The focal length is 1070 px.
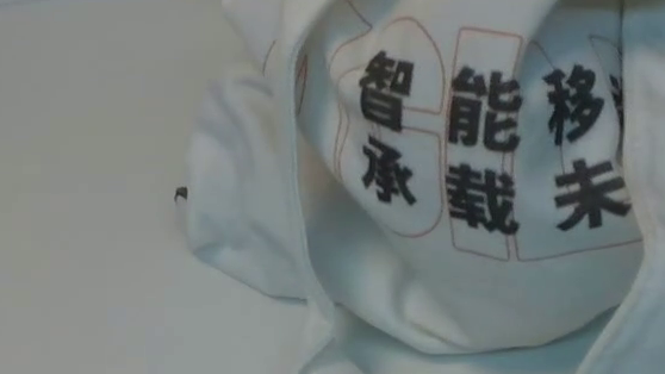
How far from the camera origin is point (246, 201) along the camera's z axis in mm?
350

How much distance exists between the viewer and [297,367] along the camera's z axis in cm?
33.4

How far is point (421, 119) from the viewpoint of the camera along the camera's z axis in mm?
278

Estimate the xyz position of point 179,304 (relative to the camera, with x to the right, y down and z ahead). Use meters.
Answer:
(-0.053, 0.041, 0.375)

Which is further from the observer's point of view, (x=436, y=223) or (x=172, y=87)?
(x=172, y=87)

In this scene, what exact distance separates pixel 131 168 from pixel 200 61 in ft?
0.276

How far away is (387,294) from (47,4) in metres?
0.331

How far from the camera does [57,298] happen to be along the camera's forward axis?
15.21 inches

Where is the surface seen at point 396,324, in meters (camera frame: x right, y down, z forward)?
(0.019, 0.042, 0.323)

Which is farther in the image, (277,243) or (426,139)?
(277,243)

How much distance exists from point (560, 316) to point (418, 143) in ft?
0.224

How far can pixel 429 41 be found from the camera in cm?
27.8

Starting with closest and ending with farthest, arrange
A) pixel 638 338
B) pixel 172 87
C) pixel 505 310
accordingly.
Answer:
pixel 638 338
pixel 505 310
pixel 172 87

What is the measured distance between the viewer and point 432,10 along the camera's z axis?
10.95 inches

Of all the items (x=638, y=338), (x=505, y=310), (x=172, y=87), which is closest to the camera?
(x=638, y=338)

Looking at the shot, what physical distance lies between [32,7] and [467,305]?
0.356 m

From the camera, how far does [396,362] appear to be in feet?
1.089

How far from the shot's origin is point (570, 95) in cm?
27.8

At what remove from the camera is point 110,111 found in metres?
0.486

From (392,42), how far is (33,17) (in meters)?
0.336

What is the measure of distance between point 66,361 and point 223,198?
0.075 metres

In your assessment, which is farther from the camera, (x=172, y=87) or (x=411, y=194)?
(x=172, y=87)

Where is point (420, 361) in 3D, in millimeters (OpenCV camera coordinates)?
(27, 54, 331)
